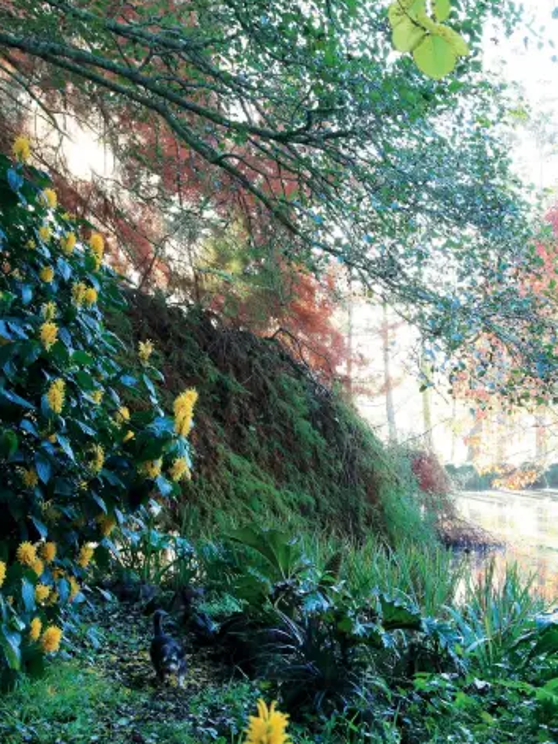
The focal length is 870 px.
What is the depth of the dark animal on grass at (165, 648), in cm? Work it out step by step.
Edges: (161, 610), (161, 683)
Real span ≈ 23.7 cm
Apparent span = 683 - 610 = 73 px
Distance from the camera = focal length · real span / apparent span = 870 · 23.7 / 73 = 282.5 cm
